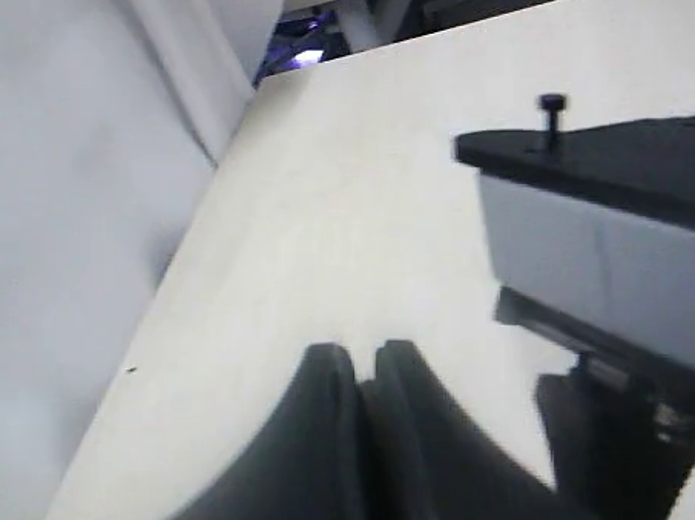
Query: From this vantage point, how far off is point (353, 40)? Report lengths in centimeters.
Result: 119.1 centimeters
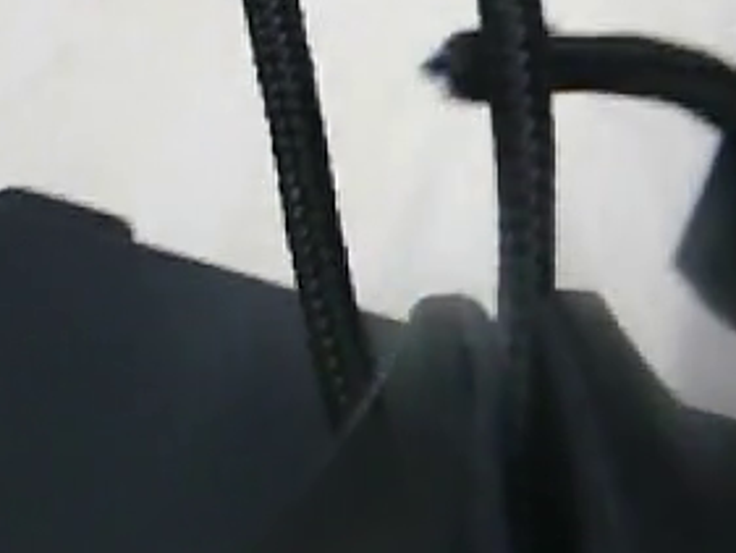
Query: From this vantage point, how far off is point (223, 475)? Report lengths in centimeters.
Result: 19.8 centimeters
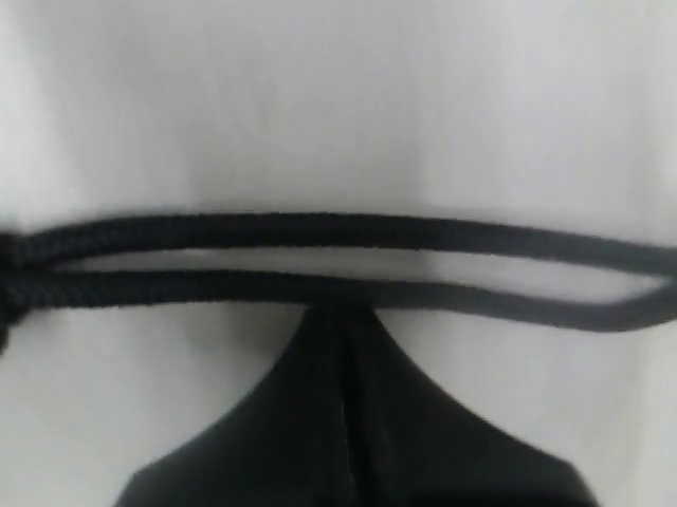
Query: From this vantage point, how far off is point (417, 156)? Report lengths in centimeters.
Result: 10.7 centimeters
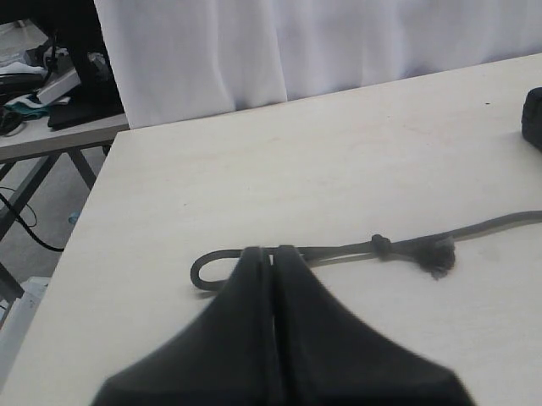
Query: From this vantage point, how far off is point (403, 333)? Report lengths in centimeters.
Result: 30.2 centimeters
